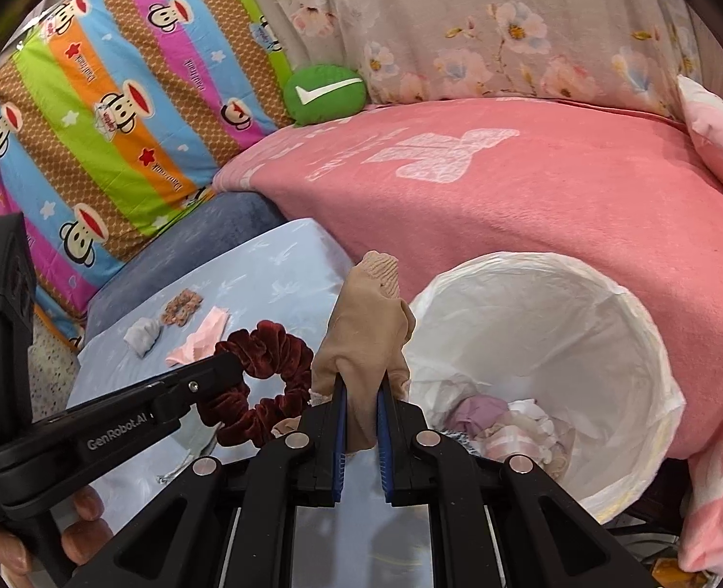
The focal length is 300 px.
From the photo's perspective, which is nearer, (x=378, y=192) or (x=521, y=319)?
(x=521, y=319)

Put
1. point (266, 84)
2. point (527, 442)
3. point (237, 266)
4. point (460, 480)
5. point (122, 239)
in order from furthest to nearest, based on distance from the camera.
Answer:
point (266, 84)
point (122, 239)
point (237, 266)
point (527, 442)
point (460, 480)

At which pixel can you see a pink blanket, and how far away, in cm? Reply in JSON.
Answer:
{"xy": [530, 208], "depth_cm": 27.7}

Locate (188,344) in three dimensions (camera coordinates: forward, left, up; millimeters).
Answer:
(339, 225, -63)

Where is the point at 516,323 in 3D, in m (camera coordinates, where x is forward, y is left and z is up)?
(0.302, -0.173, -0.032)

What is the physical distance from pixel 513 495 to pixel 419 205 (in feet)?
1.178

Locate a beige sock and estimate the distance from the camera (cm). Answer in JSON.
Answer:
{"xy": [368, 334], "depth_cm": 11.2}

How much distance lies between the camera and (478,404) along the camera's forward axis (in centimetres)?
34.0

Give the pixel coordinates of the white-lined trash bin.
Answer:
[641,324]

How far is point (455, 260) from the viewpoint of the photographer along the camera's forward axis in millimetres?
371

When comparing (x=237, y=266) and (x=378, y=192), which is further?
(x=237, y=266)

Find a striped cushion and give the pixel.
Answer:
[109,131]

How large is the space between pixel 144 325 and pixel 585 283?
56.5cm

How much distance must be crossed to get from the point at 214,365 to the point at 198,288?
0.388 meters

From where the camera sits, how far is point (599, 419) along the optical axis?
222 millimetres

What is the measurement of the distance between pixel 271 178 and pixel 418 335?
2.022 ft

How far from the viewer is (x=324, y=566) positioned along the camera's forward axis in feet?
0.436

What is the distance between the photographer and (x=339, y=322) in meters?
0.124

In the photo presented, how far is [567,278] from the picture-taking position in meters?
0.236

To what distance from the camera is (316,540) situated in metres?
0.149

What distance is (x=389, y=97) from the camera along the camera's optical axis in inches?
39.94

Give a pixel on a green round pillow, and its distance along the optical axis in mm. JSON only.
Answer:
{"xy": [324, 95], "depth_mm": 1026}
